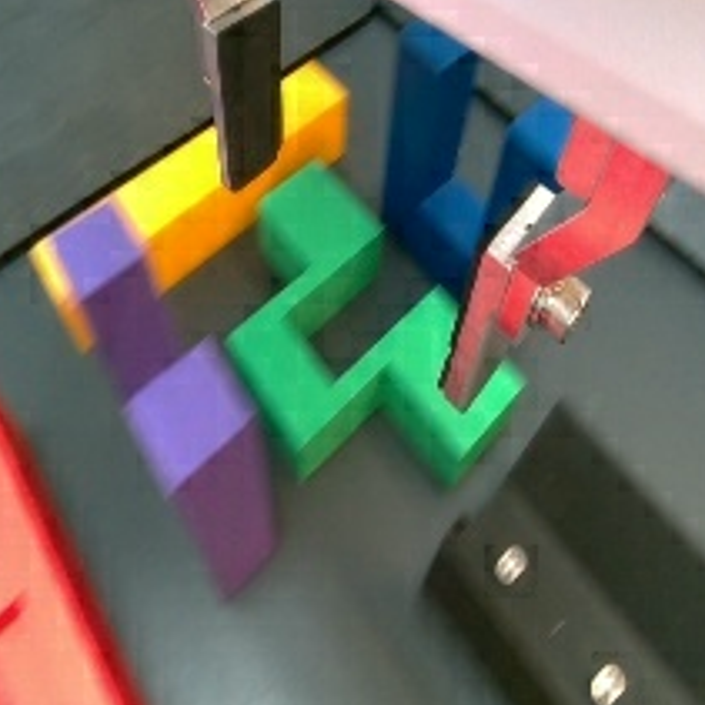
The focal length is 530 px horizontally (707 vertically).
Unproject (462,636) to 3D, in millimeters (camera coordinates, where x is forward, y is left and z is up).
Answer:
(230, -48, -93)

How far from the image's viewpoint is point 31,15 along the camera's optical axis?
0.304m

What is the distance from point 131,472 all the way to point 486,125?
30.2 cm

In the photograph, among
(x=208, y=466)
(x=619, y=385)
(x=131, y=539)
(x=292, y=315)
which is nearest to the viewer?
(x=208, y=466)

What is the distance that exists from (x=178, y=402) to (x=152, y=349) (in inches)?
2.58

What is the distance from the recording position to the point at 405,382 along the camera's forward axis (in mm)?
258

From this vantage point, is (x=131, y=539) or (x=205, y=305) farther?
(x=205, y=305)

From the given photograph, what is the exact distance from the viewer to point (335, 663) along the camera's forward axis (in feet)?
0.751

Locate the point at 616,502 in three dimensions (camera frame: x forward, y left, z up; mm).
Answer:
(237, -116, -50)

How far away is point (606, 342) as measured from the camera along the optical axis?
1.025 feet

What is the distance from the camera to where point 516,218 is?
11.1 centimetres

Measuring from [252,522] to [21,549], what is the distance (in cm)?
8.7

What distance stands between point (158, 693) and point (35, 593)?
67mm

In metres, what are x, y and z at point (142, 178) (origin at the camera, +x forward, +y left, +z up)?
(0.299, 0.124, 0.077)

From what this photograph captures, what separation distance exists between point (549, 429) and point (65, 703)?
21.5 centimetres

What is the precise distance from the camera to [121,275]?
191mm

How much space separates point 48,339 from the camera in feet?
0.959

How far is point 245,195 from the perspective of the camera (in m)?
0.320

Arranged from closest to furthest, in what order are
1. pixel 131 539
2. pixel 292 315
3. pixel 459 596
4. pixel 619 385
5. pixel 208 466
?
pixel 208 466
pixel 459 596
pixel 131 539
pixel 292 315
pixel 619 385

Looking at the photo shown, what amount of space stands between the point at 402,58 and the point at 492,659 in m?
0.213

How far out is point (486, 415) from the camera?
0.252 meters

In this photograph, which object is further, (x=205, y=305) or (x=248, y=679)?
(x=205, y=305)

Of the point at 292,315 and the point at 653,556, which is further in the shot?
the point at 292,315
